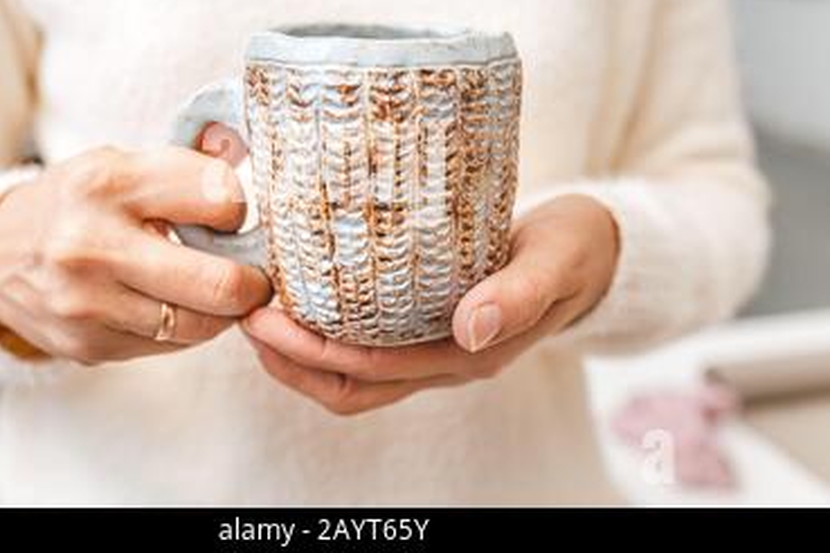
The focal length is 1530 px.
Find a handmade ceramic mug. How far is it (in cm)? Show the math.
Location: (370, 169)
Opposite edges: (356, 25), (383, 345)
Size in pixels = sqrt((383 - 356)**2 + (345 - 25)**2) = 321 px
Physical size ~ 9.8 cm
Distance = focal length * physical size / size in pixels = 1530 * 9.8 / 321 = 46.7 cm
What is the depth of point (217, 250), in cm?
50.9
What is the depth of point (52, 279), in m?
0.53
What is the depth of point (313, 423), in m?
0.62
